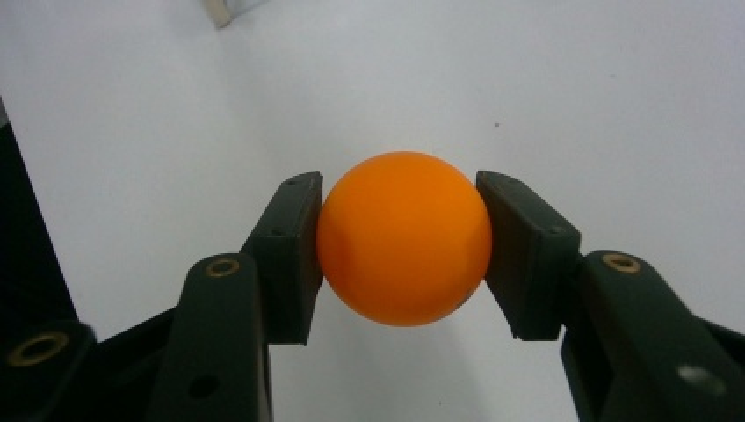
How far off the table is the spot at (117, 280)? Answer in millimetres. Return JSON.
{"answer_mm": 0}
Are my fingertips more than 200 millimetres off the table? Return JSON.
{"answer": false}
